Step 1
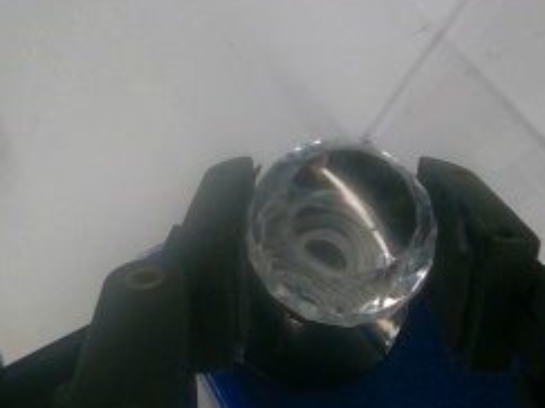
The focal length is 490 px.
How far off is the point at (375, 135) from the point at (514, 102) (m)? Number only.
0.065
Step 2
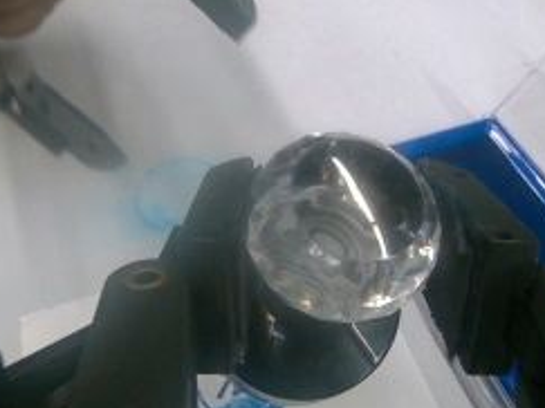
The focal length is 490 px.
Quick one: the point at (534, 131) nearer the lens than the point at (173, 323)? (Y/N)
N
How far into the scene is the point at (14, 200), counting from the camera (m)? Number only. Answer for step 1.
0.171
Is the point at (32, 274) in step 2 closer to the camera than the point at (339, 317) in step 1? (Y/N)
N
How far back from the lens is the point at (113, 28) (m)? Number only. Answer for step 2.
0.302
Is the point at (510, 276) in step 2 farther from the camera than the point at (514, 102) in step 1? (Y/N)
N
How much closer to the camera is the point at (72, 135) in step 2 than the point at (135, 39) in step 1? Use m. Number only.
0.041
